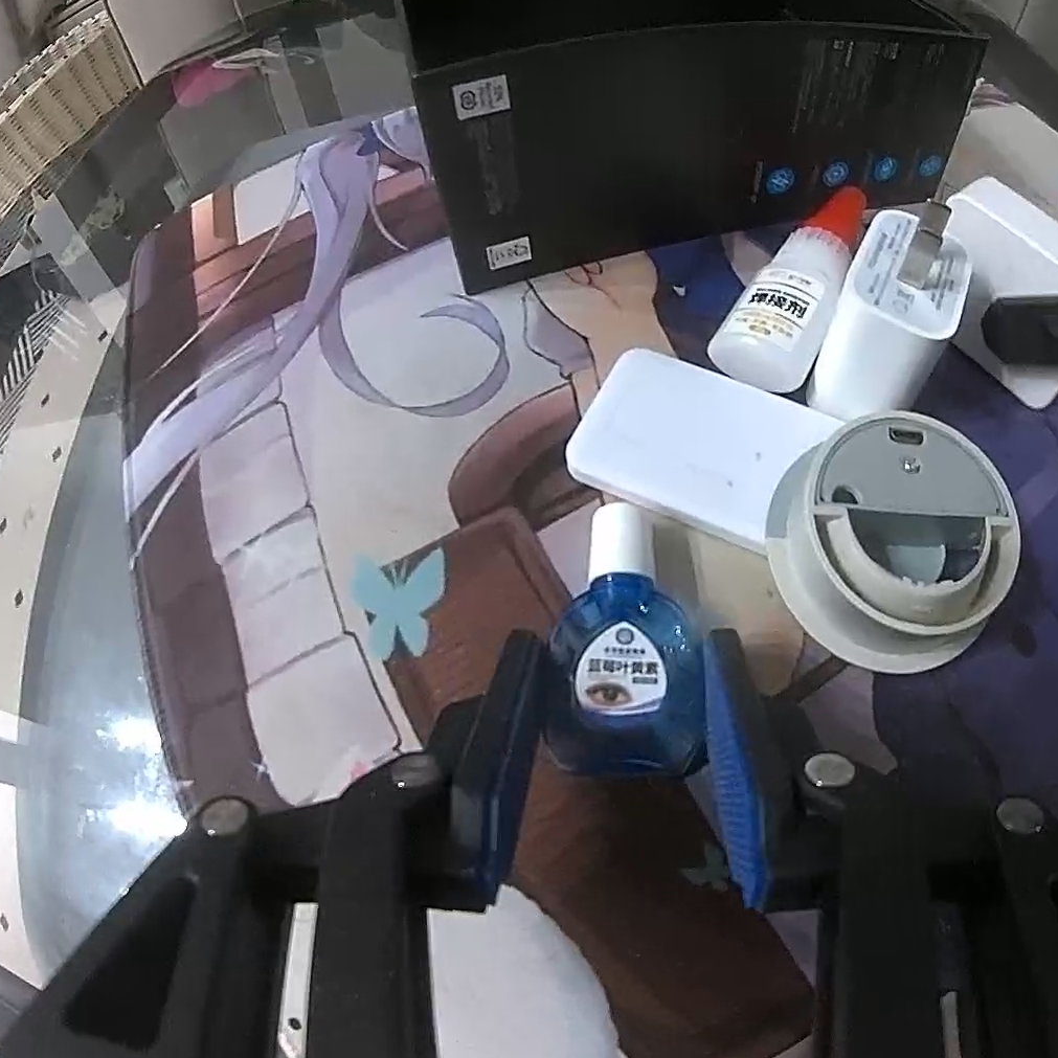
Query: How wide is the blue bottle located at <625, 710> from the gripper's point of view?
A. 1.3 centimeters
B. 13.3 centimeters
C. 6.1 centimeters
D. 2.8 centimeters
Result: D. 2.8 centimeters
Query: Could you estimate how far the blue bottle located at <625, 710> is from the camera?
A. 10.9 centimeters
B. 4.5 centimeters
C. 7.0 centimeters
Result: A. 10.9 centimeters
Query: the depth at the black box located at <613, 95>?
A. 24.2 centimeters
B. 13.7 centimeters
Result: B. 13.7 centimeters
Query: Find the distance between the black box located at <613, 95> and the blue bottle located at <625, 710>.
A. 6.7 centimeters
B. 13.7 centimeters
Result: B. 13.7 centimeters
